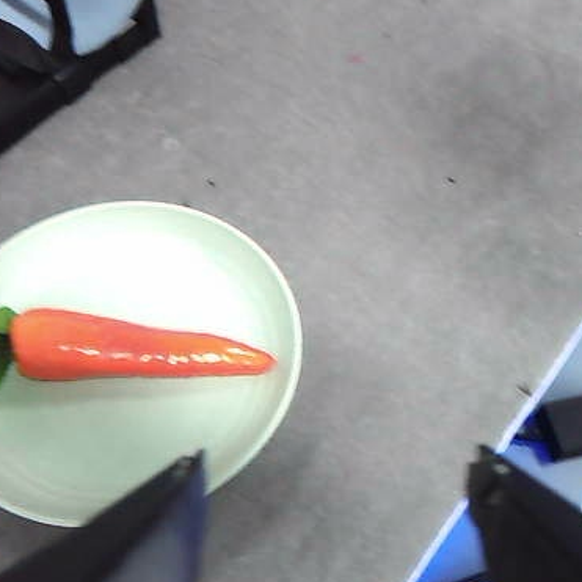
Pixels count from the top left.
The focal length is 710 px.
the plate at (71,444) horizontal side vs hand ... left
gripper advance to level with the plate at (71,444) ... 22.6 cm
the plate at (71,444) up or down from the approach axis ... down
